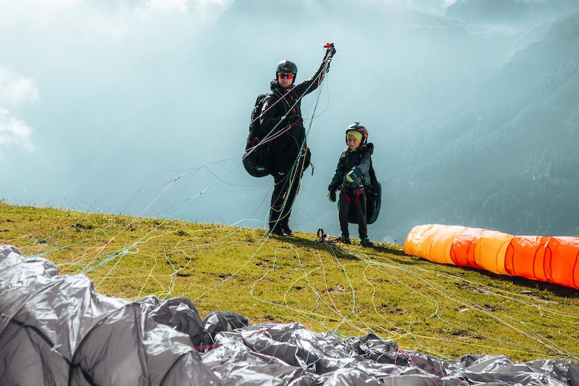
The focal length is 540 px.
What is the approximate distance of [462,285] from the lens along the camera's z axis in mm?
8482

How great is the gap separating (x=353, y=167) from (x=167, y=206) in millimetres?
3751

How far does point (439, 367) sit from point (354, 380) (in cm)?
109

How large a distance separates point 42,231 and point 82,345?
6677mm

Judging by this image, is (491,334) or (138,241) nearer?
(491,334)

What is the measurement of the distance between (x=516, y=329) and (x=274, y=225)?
183 inches

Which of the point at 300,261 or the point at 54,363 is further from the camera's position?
the point at 300,261

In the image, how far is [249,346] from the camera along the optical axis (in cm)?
445

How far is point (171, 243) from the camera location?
29.8 feet

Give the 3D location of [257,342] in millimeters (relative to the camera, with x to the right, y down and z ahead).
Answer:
(-270, 1210, 4464)

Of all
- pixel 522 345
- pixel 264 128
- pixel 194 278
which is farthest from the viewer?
pixel 264 128

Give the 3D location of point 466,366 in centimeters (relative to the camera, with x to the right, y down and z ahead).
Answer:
(145, 143, 469)

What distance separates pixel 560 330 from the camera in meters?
6.83

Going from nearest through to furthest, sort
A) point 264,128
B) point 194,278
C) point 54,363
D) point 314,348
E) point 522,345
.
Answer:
point 54,363
point 314,348
point 522,345
point 194,278
point 264,128

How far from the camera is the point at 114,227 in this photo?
9769 millimetres

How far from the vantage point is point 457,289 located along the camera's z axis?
26.9ft

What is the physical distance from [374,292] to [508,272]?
293 centimetres

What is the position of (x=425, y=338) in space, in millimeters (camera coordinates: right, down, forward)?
(1471, 1586, 6140)

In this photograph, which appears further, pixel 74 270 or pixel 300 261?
pixel 300 261

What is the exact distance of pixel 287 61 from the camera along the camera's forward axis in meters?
9.69

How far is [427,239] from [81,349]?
8.21 meters

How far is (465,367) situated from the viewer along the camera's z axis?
4640 mm

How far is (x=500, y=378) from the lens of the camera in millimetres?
4370
